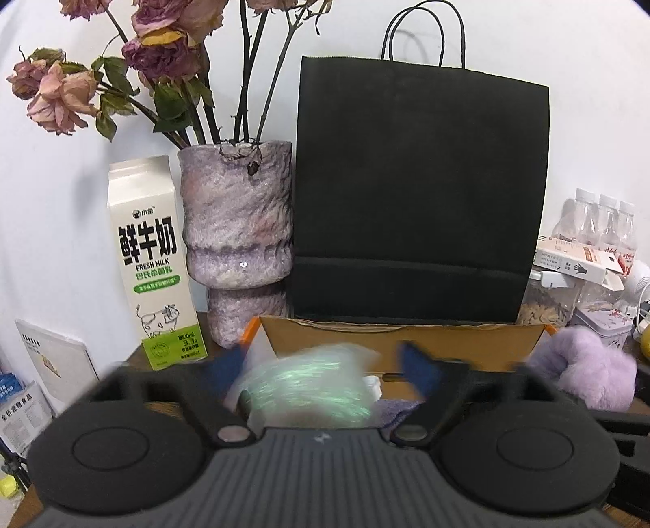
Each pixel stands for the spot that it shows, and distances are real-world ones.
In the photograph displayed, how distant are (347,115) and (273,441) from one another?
0.26m

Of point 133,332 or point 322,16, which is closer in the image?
point 322,16

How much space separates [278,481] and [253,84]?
1.346 feet

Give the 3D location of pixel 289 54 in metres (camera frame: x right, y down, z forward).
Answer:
(-0.044, -0.275, 0.315)

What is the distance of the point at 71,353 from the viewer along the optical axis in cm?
56.0

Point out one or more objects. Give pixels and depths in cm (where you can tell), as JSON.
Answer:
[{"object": "open cardboard box", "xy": [406, 337]}, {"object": "iridescent plastic packet", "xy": [305, 386]}, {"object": "milk carton", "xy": [152, 264], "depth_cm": 26.9}]

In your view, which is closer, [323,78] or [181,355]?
[323,78]

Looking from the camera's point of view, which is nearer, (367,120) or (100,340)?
(367,120)

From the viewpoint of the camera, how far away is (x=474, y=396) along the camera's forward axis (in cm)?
7.6

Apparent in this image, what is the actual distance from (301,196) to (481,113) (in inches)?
7.47

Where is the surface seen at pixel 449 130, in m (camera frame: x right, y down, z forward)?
(0.114, -0.126, 0.238)

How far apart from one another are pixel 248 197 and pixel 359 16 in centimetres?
28.3

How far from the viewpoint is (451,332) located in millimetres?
284

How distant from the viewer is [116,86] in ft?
0.73

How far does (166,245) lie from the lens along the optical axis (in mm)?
271

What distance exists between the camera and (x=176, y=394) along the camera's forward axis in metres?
0.07

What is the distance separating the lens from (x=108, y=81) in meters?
0.21

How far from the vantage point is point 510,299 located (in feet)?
0.93
